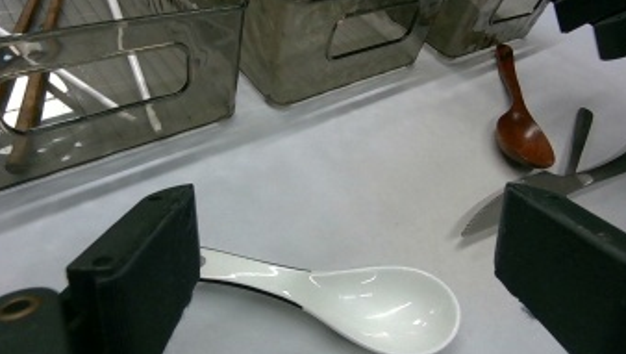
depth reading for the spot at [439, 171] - 26.4cm
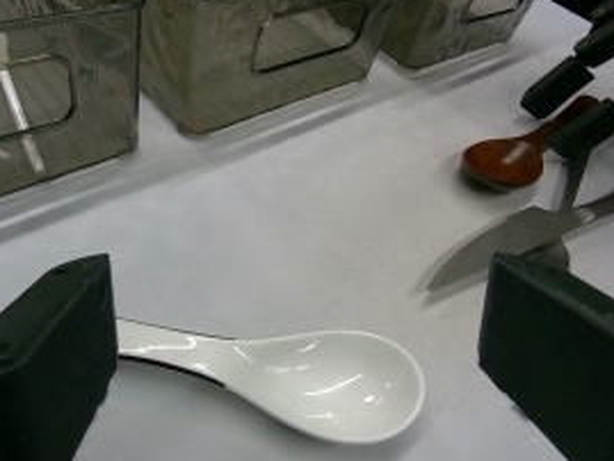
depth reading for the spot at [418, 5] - 33.4cm
